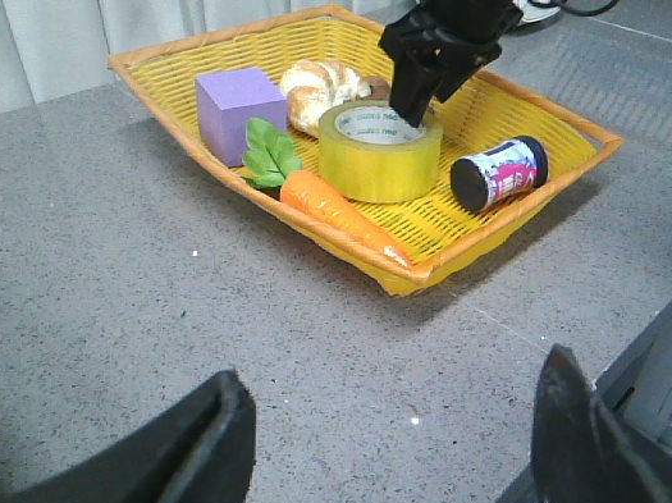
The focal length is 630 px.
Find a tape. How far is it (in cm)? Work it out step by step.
Location: (378, 151)
Opposite edges: (319, 149), (440, 149)
Size in pixels = 440 − 319 = 121 px
Actual size ≈ 10.6 cm
Depth = focal length × actual size / size in pixels = 630 × 10.6 / 121 = 55.2 cm
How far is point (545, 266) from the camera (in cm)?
50.8
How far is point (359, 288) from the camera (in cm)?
47.4
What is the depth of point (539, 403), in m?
0.110
